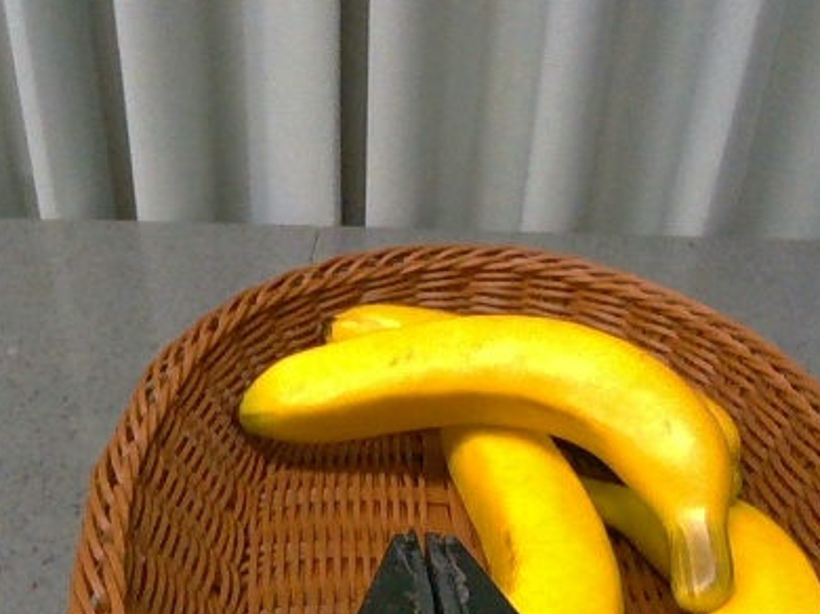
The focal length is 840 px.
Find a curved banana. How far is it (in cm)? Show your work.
Position in the image: (539, 375)
Edges: (332, 343), (727, 504)
Size in pixels = √((727 − 332)² + (504 − 343)²) = 427 px
True size ≈ 15.2 cm
Distance = focal length × true size ÷ size in pixels = 840 × 15.2 ÷ 427 = 29.9 cm
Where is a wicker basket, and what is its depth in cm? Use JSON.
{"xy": [230, 545], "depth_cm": 31.1}
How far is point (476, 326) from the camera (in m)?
0.317
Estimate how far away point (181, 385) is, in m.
0.325
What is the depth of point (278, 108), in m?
0.608
